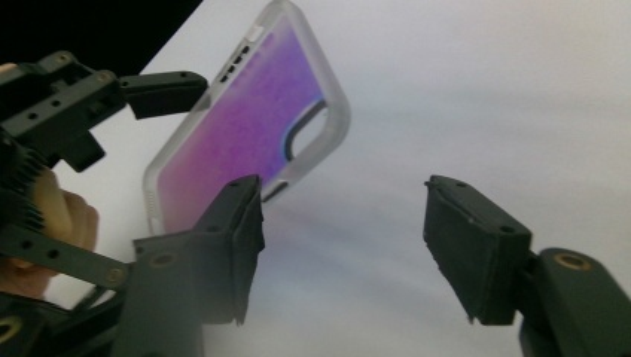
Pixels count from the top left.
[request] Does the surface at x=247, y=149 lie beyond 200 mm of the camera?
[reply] No
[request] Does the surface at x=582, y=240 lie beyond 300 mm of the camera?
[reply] No
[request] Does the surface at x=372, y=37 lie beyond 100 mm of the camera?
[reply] Yes
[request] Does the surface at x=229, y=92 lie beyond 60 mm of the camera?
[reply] Yes
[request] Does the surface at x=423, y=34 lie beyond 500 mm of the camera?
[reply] No
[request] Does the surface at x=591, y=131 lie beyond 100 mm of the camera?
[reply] Yes
